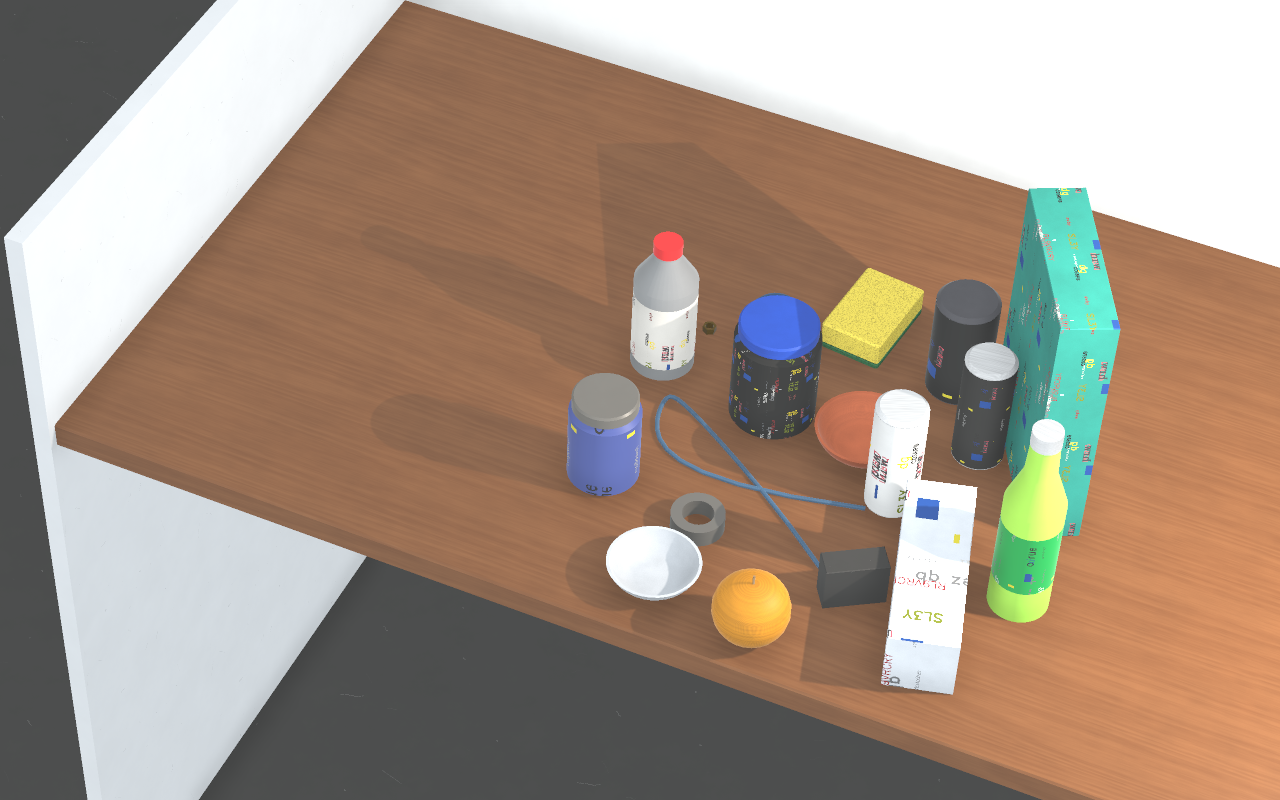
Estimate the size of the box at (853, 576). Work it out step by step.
Physical span ≈ 6.9 cm
Endpoints: (817, 580), (889, 573)
Span in pixels = √((889 - 817)² + (580 - 573)²) = 72 px
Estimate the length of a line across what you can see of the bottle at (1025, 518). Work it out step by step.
Physical span ≈ 5.9 cm
Endpoints: (1000, 514), (1063, 526)
Span in pixels = √((1063 - 1000)² + (526 - 514)²) = 64 px
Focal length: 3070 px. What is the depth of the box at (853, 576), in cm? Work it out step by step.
Depth = focal length × physical span / span in pixels = 3070 × 6.9 / 72 = 294.2 cm
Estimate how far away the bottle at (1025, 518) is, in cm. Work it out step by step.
Depth = focal length × physical span / span in pixels = 3070 × 5.9 / 64 = 283.0 cm
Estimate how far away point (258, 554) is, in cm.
370.3
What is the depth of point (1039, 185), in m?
3.398
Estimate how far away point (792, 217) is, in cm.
333.7
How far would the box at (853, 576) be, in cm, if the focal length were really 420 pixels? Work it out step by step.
Depth = focal length × physical span / span in pixels = 420 × 6.9 / 72 = 40.2 cm
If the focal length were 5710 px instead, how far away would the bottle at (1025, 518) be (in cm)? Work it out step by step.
Depth = focal length × physical span / span in pixels = 5710 × 5.9 / 64 = 526.4 cm
